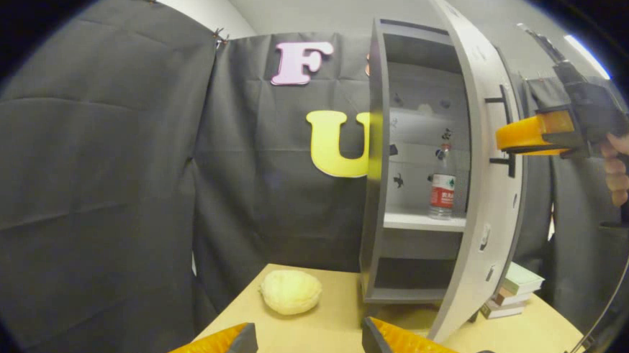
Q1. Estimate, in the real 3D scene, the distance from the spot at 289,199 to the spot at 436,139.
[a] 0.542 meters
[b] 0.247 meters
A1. a

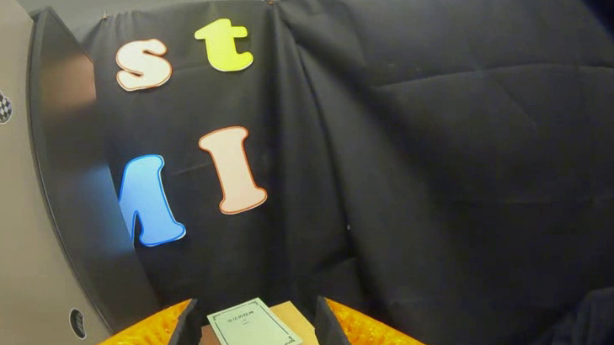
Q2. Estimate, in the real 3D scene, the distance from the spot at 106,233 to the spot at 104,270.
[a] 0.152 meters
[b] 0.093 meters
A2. b

